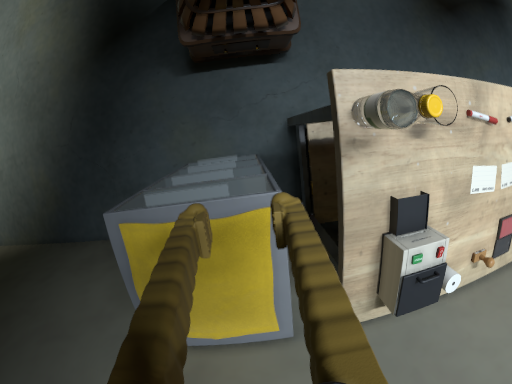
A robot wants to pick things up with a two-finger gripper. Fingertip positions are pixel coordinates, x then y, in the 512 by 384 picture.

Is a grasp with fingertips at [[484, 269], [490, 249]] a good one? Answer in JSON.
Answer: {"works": true}

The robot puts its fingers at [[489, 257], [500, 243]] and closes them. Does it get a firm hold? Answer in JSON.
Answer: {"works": false, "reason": "misses"}

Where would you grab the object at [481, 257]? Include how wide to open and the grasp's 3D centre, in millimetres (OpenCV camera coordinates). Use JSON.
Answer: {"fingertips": [[484, 268], [488, 251]], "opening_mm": 59, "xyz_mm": [683, 201, 526]}

